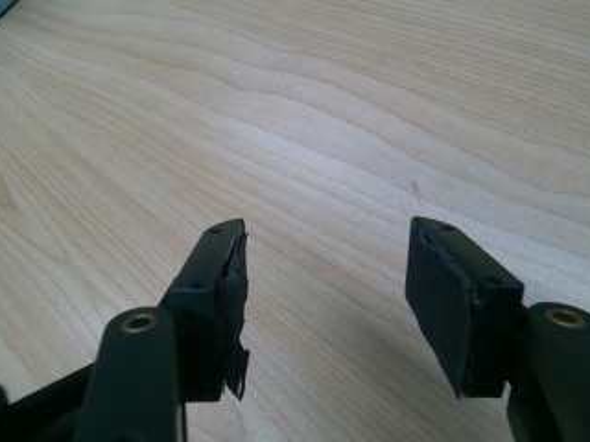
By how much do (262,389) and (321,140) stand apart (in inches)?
3.80

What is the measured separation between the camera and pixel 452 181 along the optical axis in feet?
0.477

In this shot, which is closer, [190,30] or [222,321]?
[222,321]

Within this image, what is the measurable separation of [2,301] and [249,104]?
13.4 centimetres

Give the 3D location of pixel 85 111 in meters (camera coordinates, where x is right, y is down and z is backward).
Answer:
(-0.107, -0.056, -0.203)

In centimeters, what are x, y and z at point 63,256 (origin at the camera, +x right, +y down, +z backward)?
(-9.8, 1.5, -16.8)

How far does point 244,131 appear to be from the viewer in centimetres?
17.5

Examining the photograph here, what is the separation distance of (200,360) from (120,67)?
192 mm

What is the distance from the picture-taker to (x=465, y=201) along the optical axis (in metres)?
0.141

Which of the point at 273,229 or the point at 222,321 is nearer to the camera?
the point at 222,321

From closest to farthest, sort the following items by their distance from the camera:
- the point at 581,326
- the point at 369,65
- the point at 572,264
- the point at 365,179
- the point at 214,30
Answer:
the point at 581,326
the point at 572,264
the point at 365,179
the point at 369,65
the point at 214,30

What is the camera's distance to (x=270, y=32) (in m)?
0.198

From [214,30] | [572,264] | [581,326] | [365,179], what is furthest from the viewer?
[214,30]

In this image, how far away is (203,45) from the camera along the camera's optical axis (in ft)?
0.672

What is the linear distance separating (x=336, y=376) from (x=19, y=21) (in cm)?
29.0

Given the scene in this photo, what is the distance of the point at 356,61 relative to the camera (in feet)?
0.586

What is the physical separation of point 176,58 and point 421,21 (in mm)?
121

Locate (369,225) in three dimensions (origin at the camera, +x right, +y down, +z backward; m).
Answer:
(0.027, 0.002, -0.144)

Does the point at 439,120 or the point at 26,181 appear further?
the point at 26,181

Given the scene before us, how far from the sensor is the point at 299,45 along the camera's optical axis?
0.191 meters

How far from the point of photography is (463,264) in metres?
0.074

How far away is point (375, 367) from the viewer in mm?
123

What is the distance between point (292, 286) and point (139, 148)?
0.331 feet
